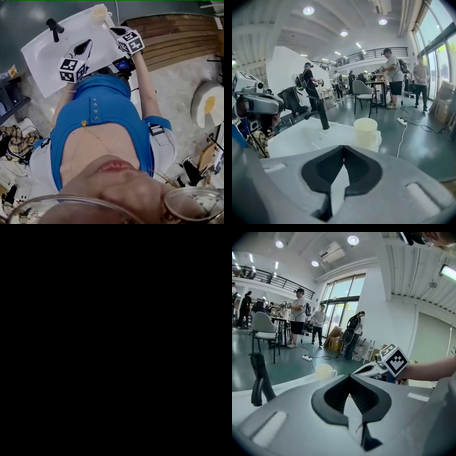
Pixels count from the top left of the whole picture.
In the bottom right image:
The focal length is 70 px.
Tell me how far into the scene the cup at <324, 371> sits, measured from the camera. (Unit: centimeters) 32.8 cm
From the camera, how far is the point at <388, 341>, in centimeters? 205.5 cm
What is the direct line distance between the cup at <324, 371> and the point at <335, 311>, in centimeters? 420.0 cm
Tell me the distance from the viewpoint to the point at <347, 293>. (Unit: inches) 130.7 in
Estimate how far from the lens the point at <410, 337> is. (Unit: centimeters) 159.8 cm
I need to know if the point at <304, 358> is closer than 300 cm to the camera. Yep
